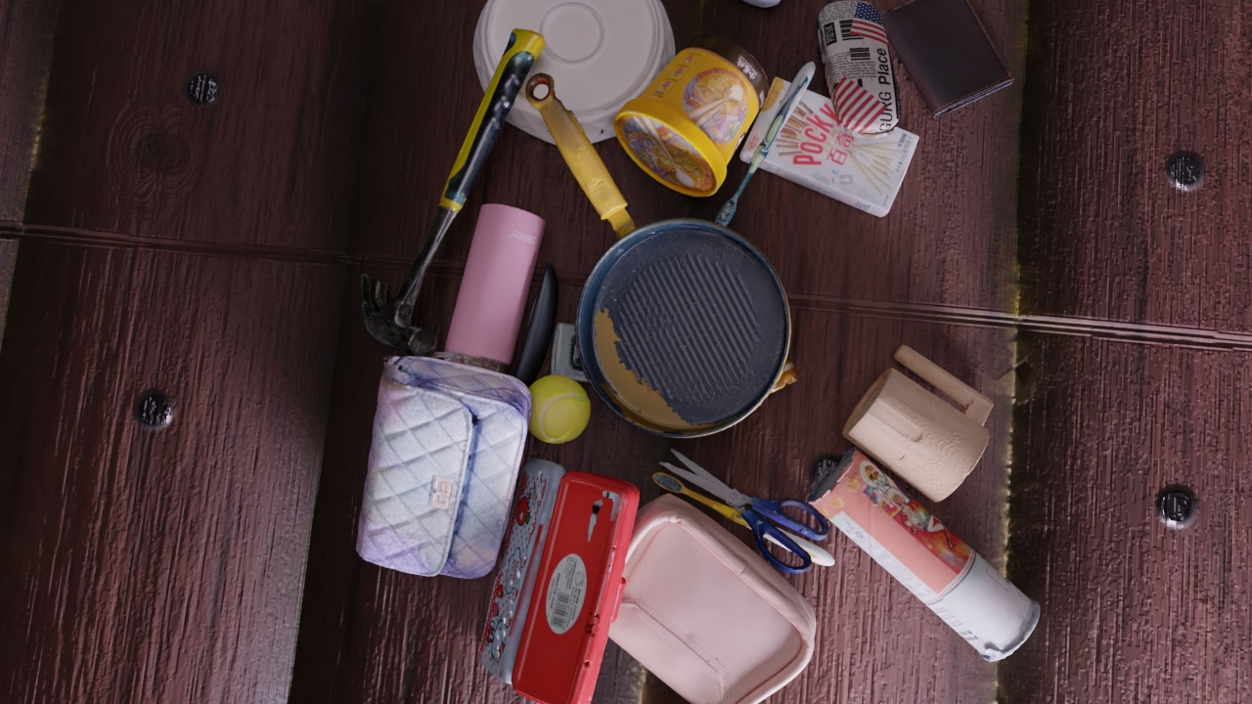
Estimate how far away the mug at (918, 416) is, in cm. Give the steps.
Edge pixels: (871, 385), (978, 462)
Physical span across the line of sight ≈ 12.4 cm
Span in the image = √((978 − 871)² + (462 − 385)²) = 132 px
Focal length ≈ 900 px
Distance = focal length × physical span ÷ span in the image = 900 × 12.4 ÷ 132 = 84.5 cm
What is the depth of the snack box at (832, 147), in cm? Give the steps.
Edge pixels: (757, 116), (904, 178)
Physical span across the line of sight ≈ 15.9 cm
Span in the image = √((904 − 757)² + (178 − 116)²) = 160 px
Distance = focal length × physical span ÷ span in the image = 900 × 15.9 ÷ 160 = 89.4 cm
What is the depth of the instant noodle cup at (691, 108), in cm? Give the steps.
Edge pixels: (725, 39), (654, 179)
Physical span across the line of sight ≈ 15.1 cm
Span in the image = √((725 − 654)² + (179 − 39)²) = 157 px
Distance = focal length × physical span ÷ span in the image = 900 × 15.1 ÷ 157 = 86.6 cm
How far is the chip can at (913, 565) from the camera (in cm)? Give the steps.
Edge pixels: (830, 471), (1023, 642)
Physical span across the line of sight ≈ 23.8 cm
Span in the image = √((1023 − 830)² + (642 − 471)²) = 258 px
Distance = focal length × physical span ÷ span in the image = 900 × 23.8 ÷ 258 = 83.0 cm
